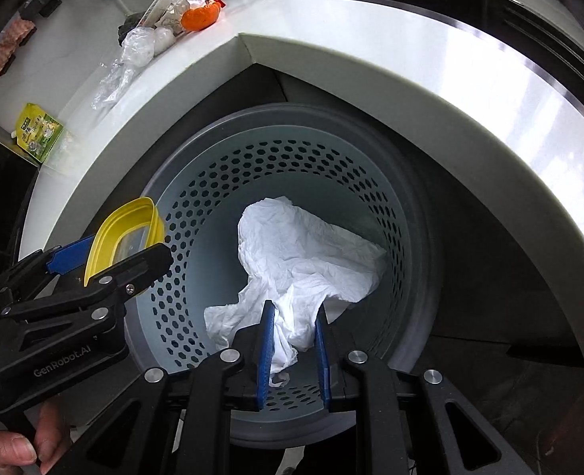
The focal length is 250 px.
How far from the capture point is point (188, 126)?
198 mm

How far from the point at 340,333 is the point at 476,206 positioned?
0.309 feet

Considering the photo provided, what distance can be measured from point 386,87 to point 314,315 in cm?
11.4

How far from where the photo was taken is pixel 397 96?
0.090 metres

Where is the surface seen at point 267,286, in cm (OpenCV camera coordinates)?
(-1.4, 2.7, 13.1)

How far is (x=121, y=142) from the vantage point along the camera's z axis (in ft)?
0.527

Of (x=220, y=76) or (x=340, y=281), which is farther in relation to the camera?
(x=220, y=76)

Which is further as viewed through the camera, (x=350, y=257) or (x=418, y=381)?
(x=350, y=257)

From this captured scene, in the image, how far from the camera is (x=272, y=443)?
108 millimetres

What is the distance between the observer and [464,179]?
8.9 cm

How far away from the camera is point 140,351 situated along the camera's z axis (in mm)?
163

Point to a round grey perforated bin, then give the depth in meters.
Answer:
[291,156], 0.235 meters

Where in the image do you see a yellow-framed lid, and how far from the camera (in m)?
[132, 217], 0.150 m

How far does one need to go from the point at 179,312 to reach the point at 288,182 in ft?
0.629

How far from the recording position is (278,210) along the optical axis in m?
0.165

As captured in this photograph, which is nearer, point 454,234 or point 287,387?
point 454,234

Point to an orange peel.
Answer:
(199, 15)

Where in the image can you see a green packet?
[39, 137]

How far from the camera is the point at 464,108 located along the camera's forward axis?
66mm

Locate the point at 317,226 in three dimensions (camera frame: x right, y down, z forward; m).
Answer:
(0.017, -0.007, 0.161)

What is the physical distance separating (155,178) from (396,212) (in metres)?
0.213

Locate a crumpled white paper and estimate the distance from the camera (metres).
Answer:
(303, 253), 0.148 metres
